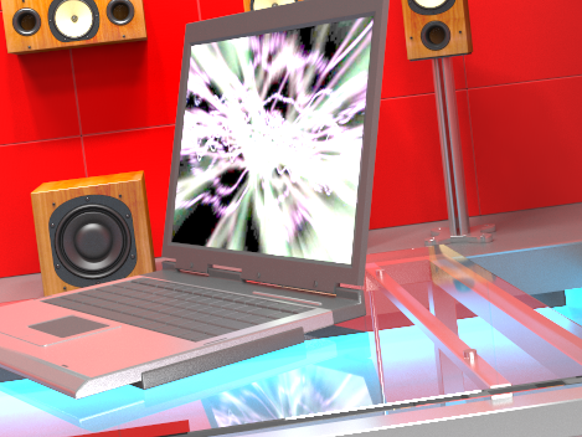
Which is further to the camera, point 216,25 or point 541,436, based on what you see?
point 216,25

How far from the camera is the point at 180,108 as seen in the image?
47.6 inches

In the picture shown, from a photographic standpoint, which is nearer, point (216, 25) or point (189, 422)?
point (189, 422)

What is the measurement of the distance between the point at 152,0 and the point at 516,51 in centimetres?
143

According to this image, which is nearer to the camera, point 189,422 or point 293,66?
point 189,422

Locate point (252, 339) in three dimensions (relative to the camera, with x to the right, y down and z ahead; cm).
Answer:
(-3, 9, 88)

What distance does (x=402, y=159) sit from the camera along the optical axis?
429 centimetres

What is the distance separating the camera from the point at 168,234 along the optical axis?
1.20 metres

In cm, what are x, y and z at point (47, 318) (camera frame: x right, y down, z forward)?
(-22, 9, 102)

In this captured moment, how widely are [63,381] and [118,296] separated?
0.28 meters

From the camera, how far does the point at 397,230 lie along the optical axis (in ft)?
13.9

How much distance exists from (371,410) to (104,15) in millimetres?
3333

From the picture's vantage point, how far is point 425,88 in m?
4.26

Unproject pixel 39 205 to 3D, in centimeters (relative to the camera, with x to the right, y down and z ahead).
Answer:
(-82, -4, 355)

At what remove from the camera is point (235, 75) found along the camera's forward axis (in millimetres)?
1128

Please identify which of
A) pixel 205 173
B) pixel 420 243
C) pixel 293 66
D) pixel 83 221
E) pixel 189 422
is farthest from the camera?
pixel 420 243

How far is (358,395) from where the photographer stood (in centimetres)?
75

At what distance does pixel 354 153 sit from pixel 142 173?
9.55 feet

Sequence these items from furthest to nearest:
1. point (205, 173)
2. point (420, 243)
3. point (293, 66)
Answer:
point (420, 243) → point (205, 173) → point (293, 66)

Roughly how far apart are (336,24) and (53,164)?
3281 mm

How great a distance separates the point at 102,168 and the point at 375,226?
108 cm

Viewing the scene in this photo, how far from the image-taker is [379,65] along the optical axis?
94 centimetres

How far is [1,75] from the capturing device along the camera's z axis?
408 cm
